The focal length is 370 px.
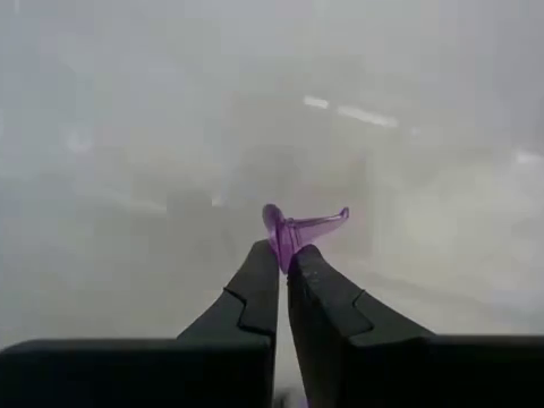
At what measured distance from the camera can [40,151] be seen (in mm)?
180

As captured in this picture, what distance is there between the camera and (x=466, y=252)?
19.0 centimetres

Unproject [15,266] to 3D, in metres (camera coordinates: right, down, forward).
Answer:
(-0.134, 0.033, 0.185)

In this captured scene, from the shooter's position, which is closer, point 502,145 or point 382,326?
point 382,326

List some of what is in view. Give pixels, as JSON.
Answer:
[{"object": "small purple trinket", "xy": [294, 228]}]

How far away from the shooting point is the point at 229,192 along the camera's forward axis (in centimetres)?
18.4

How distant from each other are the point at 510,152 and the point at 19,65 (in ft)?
0.806

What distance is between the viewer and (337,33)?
178 mm

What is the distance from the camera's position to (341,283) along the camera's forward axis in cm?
8.0

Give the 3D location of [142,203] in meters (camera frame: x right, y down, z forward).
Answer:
(-0.066, 0.000, 0.183)

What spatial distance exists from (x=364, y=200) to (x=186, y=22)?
0.123m

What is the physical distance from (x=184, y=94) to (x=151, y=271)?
0.298 ft

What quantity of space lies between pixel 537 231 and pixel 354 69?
122mm

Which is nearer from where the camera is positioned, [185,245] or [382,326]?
[382,326]

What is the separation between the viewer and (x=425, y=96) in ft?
0.595

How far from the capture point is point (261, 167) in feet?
0.601

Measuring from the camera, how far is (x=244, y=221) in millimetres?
186
